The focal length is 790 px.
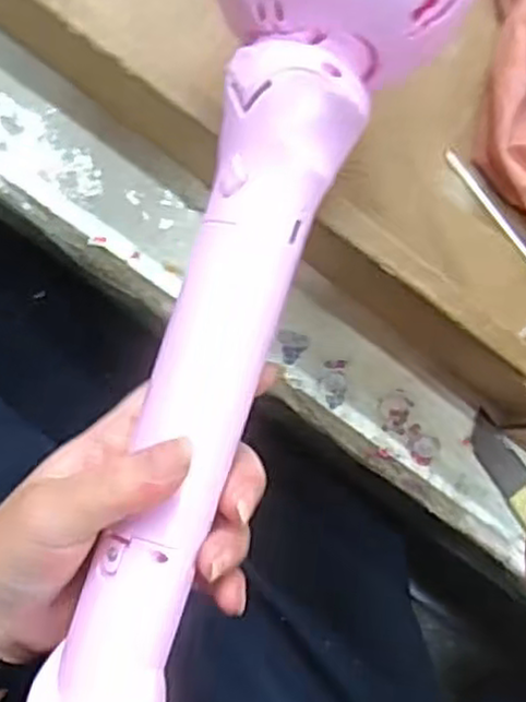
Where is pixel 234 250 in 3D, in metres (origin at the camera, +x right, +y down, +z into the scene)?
(-0.010, -0.034, 0.278)

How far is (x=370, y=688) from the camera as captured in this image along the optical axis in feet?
1.486

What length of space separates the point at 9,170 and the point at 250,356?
0.155 meters

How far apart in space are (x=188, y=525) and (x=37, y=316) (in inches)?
9.25

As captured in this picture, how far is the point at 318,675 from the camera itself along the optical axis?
0.432 meters

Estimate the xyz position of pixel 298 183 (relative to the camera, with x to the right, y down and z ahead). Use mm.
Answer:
(12, -56, 280)

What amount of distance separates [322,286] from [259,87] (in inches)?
4.71

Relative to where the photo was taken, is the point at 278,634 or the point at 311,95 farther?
the point at 278,634

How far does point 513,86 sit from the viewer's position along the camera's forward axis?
37.3 centimetres

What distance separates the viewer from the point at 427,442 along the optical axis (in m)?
0.376

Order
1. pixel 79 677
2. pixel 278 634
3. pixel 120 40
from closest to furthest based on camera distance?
pixel 79 677 < pixel 120 40 < pixel 278 634

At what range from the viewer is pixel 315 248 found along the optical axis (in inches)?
14.75

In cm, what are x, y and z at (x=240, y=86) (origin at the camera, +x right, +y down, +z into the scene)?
(-0.8, -8.8, 27.8)

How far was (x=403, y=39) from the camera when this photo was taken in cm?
28.5

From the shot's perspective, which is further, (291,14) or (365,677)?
(365,677)

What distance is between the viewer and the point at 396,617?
0.500 meters

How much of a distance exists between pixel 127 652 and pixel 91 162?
21.5 centimetres

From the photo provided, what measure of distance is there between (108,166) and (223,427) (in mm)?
152

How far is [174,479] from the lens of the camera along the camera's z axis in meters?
0.249

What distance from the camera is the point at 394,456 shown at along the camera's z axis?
37.3 cm

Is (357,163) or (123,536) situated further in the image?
(357,163)

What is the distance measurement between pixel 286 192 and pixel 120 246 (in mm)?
109

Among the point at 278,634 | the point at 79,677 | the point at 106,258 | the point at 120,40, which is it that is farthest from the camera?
the point at 278,634
